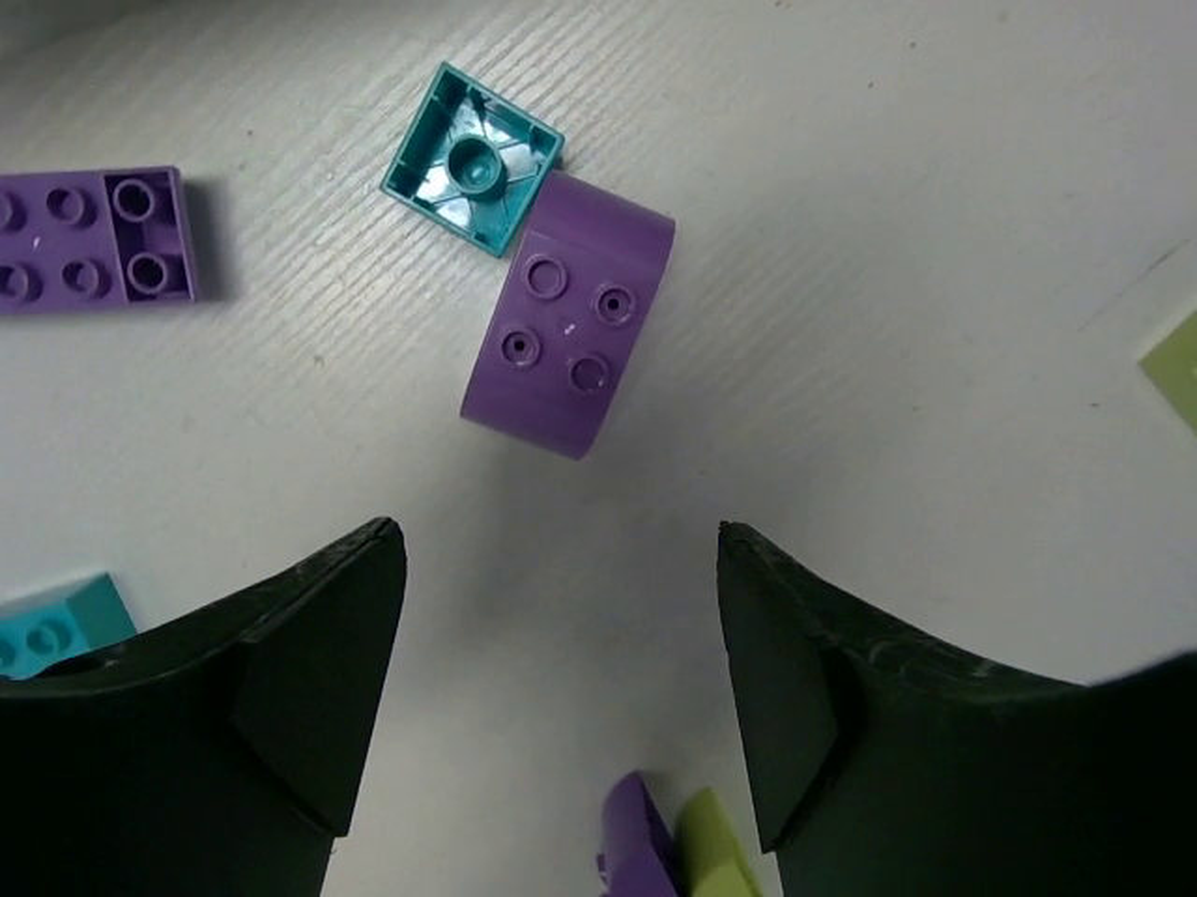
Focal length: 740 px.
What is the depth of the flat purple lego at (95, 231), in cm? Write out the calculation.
True size ≈ 3.1 cm
Edge pixels: (92, 172), (99, 310)
Apparent size = √((99 − 92)² + (310 − 172)²) = 138 px
Depth = focal length × true size / apparent size = 740 × 3.1 / 138 = 16.6 cm
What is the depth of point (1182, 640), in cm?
23.3
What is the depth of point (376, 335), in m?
0.197
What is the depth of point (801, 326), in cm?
20.3
